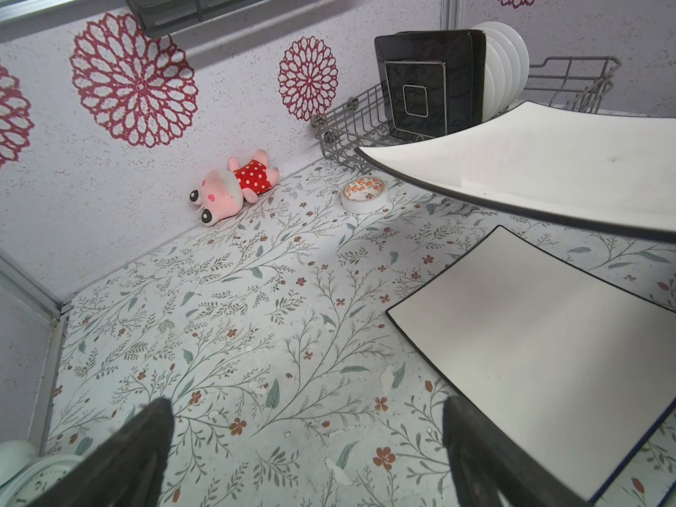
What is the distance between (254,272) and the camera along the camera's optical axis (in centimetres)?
49.6

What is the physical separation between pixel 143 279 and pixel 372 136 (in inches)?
25.54

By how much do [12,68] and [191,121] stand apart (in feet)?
0.89

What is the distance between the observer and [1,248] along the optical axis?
19.08 inches

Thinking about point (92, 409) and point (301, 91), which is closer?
point (92, 409)

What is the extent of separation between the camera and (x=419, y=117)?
62.5 cm

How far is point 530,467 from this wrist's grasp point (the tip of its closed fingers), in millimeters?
59

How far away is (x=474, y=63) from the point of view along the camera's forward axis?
51.9 cm

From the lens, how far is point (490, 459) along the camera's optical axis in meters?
0.08

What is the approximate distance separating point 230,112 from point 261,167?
0.432ft

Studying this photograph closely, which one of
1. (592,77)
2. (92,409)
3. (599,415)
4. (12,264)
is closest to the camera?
(599,415)

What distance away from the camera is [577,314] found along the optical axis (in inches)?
13.48

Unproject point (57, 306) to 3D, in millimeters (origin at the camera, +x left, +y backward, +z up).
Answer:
(619, -568, -111)

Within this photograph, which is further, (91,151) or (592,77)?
(592,77)

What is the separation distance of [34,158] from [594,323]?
0.86 m

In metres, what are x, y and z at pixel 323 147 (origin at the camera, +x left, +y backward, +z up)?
(0.043, -0.749, 0.264)

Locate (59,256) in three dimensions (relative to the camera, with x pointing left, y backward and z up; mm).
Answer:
(589, -544, -6)

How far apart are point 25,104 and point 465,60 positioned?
0.75 meters

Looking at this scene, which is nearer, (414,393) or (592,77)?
(414,393)

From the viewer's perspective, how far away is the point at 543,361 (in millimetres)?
315

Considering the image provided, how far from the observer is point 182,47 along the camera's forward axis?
20.56 inches

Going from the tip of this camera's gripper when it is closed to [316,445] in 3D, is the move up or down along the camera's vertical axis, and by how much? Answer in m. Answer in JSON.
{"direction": "down", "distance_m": 0.136}

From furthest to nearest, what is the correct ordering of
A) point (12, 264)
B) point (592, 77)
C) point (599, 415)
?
point (592, 77) > point (12, 264) > point (599, 415)

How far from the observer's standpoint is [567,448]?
0.27m

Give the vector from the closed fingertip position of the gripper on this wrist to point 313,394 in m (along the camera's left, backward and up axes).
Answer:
(0.021, -0.237, -0.104)

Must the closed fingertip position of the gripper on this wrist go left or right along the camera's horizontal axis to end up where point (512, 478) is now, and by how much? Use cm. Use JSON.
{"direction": "right", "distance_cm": 4.9}

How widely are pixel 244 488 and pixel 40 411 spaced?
376 mm
